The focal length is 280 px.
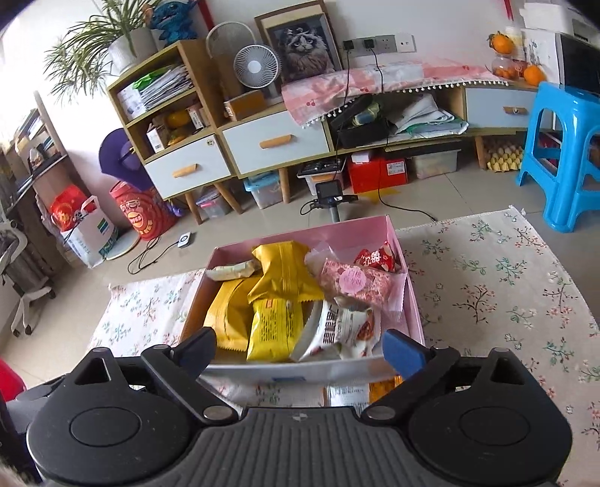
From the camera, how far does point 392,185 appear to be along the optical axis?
105.6 cm

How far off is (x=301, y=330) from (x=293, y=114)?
2.788ft

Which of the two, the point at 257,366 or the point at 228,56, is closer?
the point at 257,366

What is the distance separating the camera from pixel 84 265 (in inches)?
59.01

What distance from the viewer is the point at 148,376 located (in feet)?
0.249

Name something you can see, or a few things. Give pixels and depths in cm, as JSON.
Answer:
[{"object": "stand", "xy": [330, 197], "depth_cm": 91.3}]

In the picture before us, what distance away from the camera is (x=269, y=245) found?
32.6 centimetres

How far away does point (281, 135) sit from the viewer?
94.4 cm

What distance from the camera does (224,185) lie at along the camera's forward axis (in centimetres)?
115.0

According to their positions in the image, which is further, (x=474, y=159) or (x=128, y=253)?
(x=128, y=253)

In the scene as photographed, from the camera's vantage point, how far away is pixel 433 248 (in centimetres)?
34.5

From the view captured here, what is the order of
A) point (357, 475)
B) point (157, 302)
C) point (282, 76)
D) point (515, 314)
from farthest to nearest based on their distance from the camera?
point (282, 76) → point (157, 302) → point (515, 314) → point (357, 475)

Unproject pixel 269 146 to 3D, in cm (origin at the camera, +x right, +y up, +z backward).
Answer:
(-12.1, 43.8, -96.7)

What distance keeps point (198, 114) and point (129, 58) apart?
42.5 centimetres

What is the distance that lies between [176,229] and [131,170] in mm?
395

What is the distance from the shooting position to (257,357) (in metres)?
0.268

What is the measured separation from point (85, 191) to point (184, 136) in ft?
3.368

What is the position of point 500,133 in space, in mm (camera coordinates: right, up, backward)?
(803, 532, -819)
